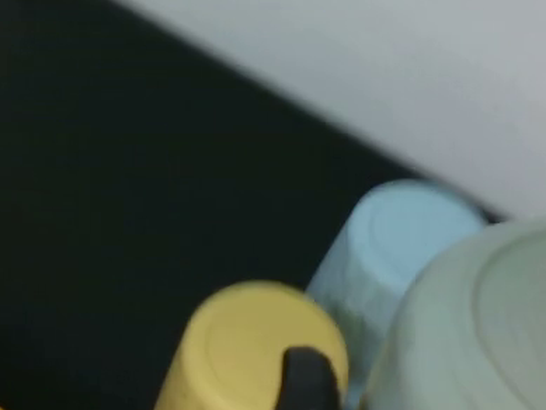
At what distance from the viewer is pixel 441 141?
0.579 meters

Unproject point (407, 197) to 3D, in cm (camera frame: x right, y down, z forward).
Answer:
(5.6, -0.3, 35.7)

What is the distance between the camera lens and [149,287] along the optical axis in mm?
484

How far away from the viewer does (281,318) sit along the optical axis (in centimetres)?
30.9

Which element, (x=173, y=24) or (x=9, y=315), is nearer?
(x=9, y=315)

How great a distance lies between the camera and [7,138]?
53.2 cm

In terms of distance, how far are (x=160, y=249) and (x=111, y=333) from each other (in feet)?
0.213

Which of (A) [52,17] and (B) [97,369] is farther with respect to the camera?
(A) [52,17]

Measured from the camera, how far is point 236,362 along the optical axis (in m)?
0.288

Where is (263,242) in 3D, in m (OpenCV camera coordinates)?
(-0.006, 0.023, 0.520)

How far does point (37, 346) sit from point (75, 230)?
8.0cm

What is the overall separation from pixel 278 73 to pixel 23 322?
0.264 m

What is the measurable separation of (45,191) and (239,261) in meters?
0.126

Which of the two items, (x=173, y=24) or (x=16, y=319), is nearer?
(x=16, y=319)

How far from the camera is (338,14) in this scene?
547mm

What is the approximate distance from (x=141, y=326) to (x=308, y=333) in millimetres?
180

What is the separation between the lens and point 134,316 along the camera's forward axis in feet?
1.538

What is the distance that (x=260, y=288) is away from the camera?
12.46 inches

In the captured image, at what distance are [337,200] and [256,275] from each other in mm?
83

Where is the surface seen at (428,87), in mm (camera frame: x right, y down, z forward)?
(100, -76, 553)

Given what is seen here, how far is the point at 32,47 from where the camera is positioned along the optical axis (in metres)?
0.587
